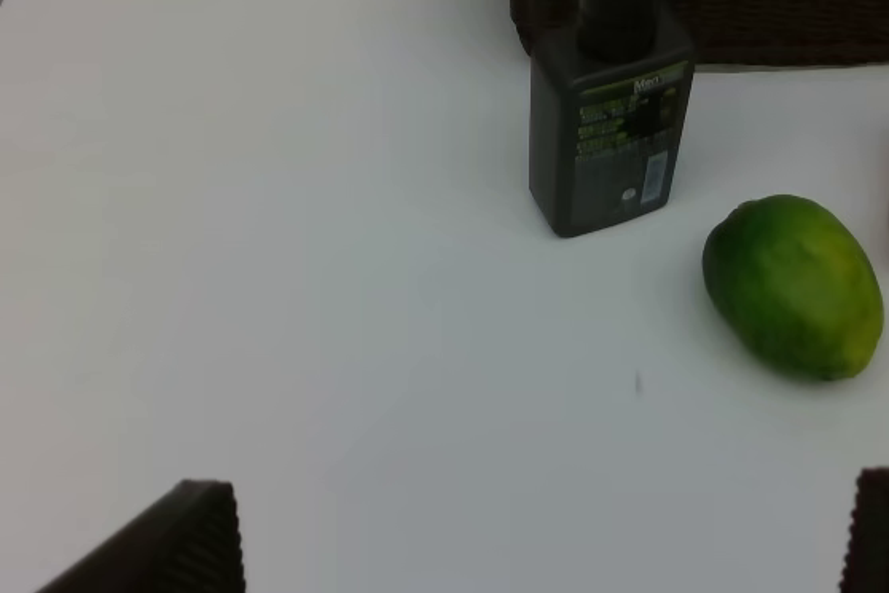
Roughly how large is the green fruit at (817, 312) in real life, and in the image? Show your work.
Real size ≈ 7.1 cm
Endpoints: (736, 211), (863, 370)
Size in pixels = √((863 - 736)² + (370 - 211)²) = 203 px
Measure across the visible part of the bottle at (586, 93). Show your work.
Real size ≈ 5.7 cm
Endpoints: (530, 92), (687, 96)
Size in pixels = √((687 - 530)² + (96 - 92)²) = 157 px
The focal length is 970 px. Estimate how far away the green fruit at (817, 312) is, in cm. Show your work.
Distance = focal length · real size / size in pixels = 970 · 7.1 / 203 = 33.9 cm
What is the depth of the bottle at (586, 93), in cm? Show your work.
Distance = focal length · real size / size in pixels = 970 · 5.7 / 157 = 35.2 cm
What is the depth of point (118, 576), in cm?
8.1
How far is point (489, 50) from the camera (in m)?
0.483
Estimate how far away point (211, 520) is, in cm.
9.5
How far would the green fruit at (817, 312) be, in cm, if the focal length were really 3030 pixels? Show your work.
Distance = focal length · real size / size in pixels = 3030 · 7.1 / 203 = 106.0 cm
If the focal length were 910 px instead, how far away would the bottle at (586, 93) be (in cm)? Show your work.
Distance = focal length · real size / size in pixels = 910 · 5.7 / 157 = 33.0 cm
